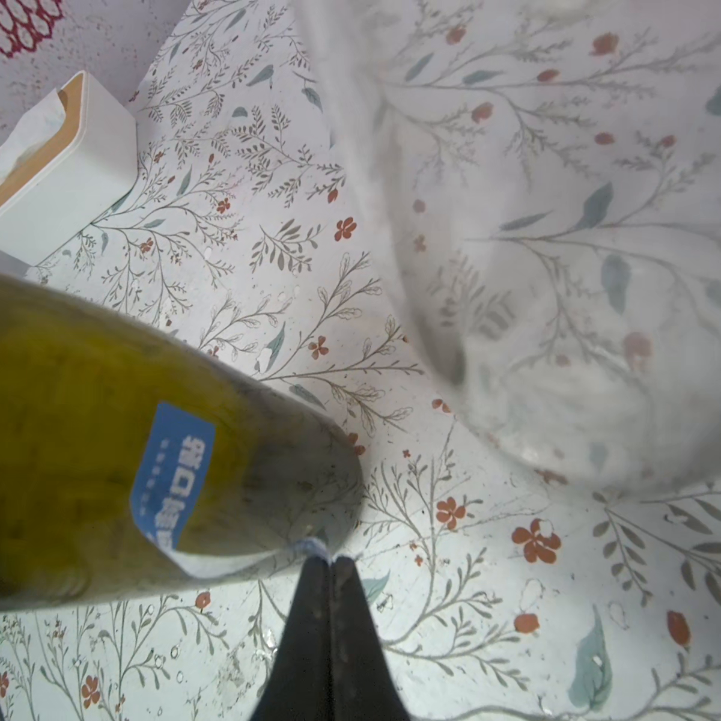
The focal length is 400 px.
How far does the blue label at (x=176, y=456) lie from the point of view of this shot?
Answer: 4.0 inches
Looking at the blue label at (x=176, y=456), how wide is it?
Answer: 0.7 inches
